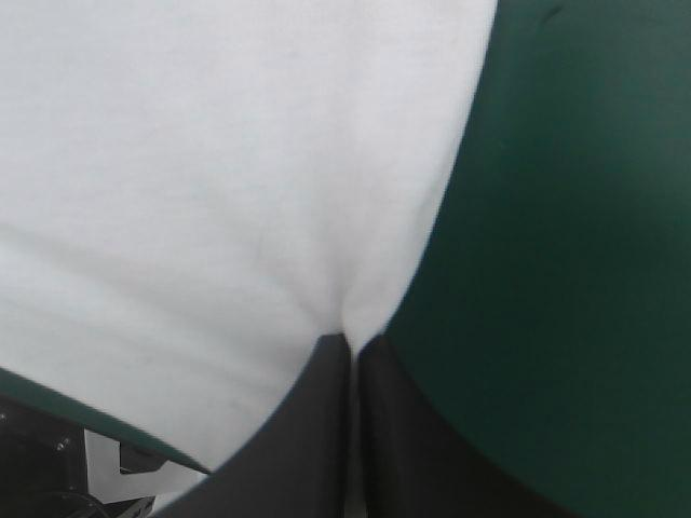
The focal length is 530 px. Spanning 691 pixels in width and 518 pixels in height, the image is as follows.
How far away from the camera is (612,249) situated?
0.134m

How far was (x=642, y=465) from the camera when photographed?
150 mm

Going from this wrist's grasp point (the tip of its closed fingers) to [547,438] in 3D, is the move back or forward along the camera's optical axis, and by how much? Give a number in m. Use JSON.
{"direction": "forward", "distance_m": 0.033}

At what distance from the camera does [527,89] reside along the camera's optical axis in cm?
12.8

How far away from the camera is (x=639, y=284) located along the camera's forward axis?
0.135 meters

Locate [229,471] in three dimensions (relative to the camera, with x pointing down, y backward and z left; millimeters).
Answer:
(31, -70, 15)

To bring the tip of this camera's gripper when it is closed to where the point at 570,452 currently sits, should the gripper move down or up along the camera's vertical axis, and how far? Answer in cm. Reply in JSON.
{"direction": "down", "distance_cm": 3.1}

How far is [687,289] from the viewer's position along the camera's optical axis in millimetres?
132

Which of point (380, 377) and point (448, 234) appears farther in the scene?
point (448, 234)

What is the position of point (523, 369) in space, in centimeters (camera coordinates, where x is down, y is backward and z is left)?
(3.8, -15.1, -5.0)

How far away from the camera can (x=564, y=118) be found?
0.127 meters

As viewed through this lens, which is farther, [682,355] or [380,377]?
[682,355]

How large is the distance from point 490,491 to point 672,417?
108 millimetres

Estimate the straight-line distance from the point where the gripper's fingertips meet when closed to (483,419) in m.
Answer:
0.058

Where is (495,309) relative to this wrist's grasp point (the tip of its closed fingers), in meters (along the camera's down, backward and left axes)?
(-0.011, -0.025, -0.040)

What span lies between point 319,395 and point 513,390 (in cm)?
8.3

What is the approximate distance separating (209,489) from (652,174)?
0.116 m

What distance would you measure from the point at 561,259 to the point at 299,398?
0.272 ft

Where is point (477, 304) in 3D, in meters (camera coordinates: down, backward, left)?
(0.020, -0.148, -0.037)

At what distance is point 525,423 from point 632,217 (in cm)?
6.6

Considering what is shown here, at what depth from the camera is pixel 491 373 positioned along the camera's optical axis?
6.05 inches

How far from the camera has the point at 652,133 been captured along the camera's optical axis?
0.123 m

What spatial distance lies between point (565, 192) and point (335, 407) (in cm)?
8.2

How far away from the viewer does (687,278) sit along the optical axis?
131 mm

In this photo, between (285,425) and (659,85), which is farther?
(659,85)
